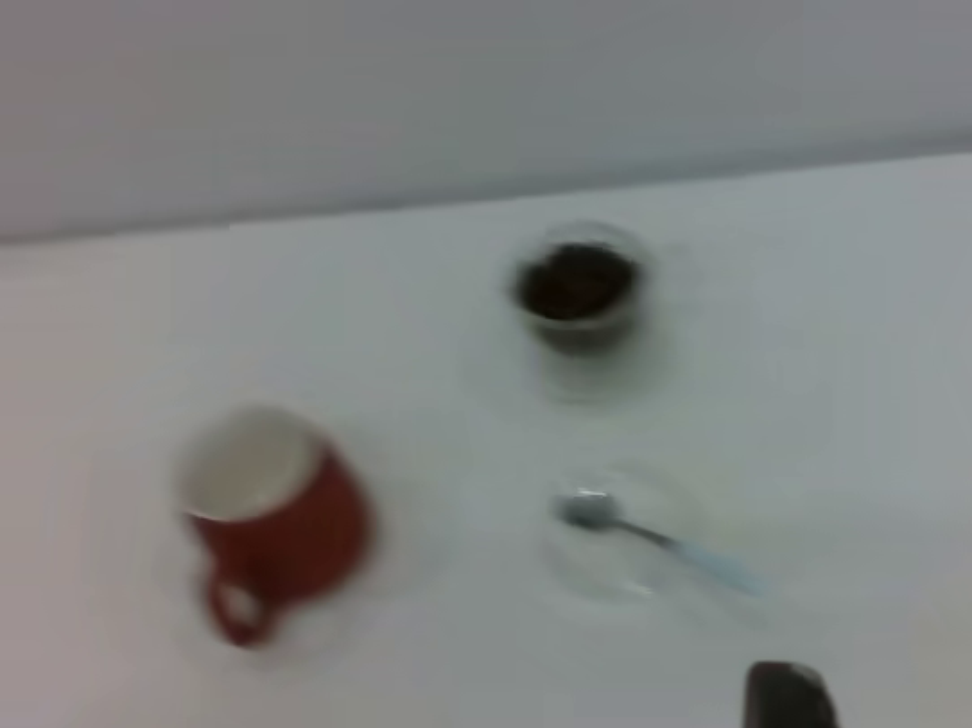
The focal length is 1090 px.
(1) If the two vertical halves of the frame changed places, would the red cup be found to the right of the centre line?
Solution: yes
(2) If the red cup were pushed a little toward the left edge of the frame, would it get farther from the centre?
Solution: yes
